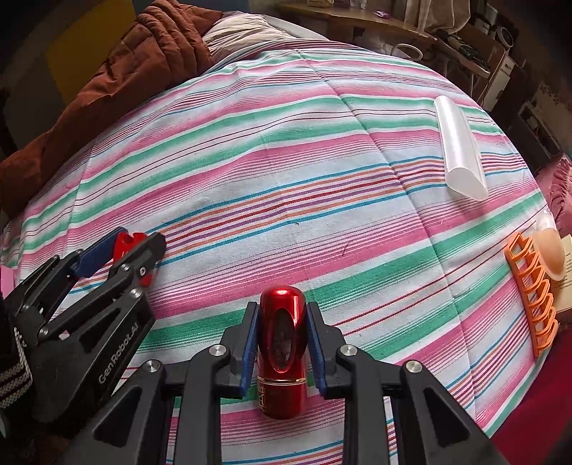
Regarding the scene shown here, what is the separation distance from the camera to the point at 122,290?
9.1 centimetres

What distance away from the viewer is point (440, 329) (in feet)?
0.373

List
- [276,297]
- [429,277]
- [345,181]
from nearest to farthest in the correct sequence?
[276,297]
[429,277]
[345,181]

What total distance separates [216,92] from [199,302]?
238 millimetres

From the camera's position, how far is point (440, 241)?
13.6cm

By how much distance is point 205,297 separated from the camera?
0.132 meters

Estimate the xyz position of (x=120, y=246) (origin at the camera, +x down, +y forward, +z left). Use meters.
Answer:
(-0.002, 0.134, 0.122)

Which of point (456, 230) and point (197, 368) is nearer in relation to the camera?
point (197, 368)

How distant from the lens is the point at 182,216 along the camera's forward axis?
15.3 centimetres

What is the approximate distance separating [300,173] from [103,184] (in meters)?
0.209

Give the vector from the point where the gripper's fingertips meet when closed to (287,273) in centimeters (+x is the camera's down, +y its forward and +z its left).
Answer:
(-2.2, 0.6, -0.3)

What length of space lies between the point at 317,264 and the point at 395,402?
93 mm

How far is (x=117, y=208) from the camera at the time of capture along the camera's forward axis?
6.34 inches

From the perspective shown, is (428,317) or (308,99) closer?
(428,317)

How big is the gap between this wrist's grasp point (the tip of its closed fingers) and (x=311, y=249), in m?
0.042

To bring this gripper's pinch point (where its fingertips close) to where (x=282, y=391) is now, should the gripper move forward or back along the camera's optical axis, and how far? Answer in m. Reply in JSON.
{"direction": "back", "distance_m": 0.037}

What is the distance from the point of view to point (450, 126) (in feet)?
0.498

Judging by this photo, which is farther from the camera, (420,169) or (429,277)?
(420,169)

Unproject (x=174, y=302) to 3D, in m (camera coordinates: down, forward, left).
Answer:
(0.035, 0.132, 0.071)

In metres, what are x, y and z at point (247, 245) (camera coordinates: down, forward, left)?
(-0.003, 0.143, 0.022)

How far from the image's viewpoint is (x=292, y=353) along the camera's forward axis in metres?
0.099

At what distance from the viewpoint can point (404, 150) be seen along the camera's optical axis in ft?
0.549

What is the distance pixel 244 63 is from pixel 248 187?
24.3cm

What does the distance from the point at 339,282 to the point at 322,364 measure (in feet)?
0.217

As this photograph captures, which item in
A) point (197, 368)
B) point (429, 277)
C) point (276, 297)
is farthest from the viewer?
point (429, 277)

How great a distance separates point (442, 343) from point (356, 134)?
0.611 ft

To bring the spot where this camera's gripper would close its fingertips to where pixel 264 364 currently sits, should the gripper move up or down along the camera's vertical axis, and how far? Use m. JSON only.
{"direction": "down", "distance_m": 0.020}
